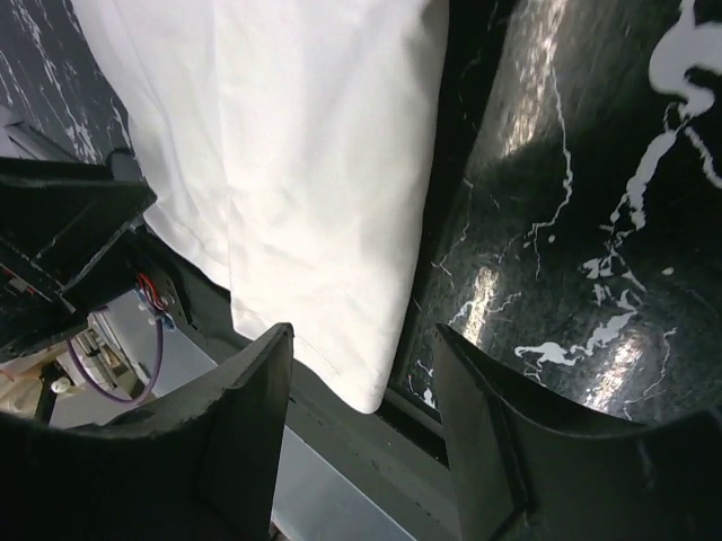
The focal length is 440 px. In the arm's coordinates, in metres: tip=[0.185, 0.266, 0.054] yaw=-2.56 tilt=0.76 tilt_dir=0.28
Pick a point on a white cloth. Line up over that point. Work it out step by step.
White cloth: at (282, 113)
Going straight down, the gripper lands at: (438, 270)
Gap right in the image ~ -0.066 m
Gap up in the image ~ 0.052 m
Image right, in the arm's axes = (cos(yaw), sin(yaw)) = (cos(-2.56), sin(-2.56)) = (-0.836, -0.549)
Image up, in the arm's axes = (-sin(yaw), cos(yaw)) = (0.549, -0.836)
Move = gap right * image right + gap up * image up = -0.066 * (-0.836, -0.549) + 0.052 * (0.549, -0.836) = (0.084, -0.007) m
Goal = tip + move = (0.185, 0.266) + (0.084, -0.007) = (0.269, 0.259) m
Distance to move = sqrt(0.084**2 + (-0.007)**2) = 0.084 m
Lined up before the move (within 0.02 m)? 0.084 >= 0.02, so no
